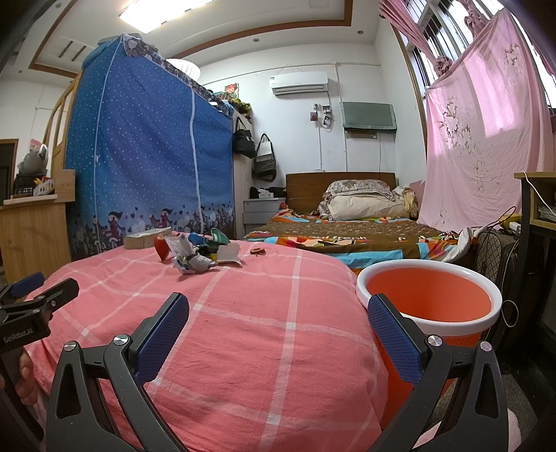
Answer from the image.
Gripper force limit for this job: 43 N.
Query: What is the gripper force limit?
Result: The gripper force limit is 43 N.
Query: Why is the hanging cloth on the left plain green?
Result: It's blue, with a printed pattern.
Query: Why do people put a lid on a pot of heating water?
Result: A lid traps heat, so the water boils sooner.
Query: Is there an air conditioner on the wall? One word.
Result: Yes
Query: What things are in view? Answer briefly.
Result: Bed, tub, pink-covered surface, curtains, air conditioner, bags.
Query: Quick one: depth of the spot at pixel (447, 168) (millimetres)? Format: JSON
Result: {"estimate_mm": 1165}
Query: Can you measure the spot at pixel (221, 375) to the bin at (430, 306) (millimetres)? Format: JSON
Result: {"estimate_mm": 440}
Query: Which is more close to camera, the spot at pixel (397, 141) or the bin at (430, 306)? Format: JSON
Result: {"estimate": "bin at (430, 306)"}
